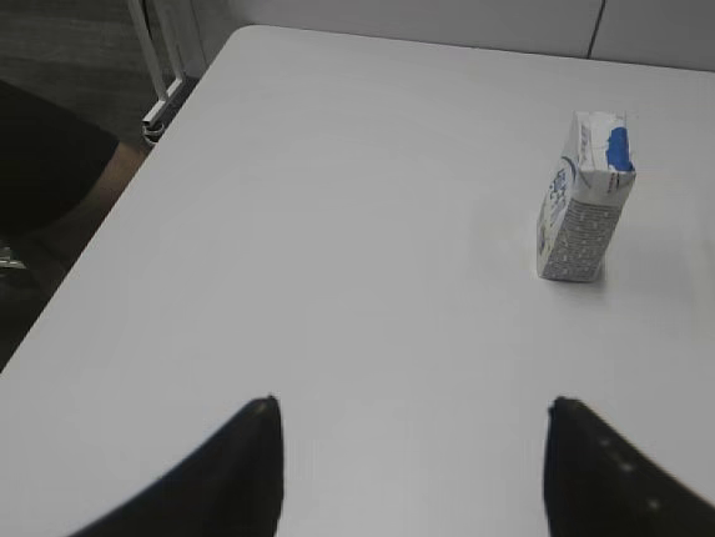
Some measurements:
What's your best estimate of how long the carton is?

11.8 cm

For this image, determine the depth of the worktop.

48.0 cm

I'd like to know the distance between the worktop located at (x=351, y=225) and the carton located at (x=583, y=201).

18.0 cm

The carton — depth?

38.9 cm

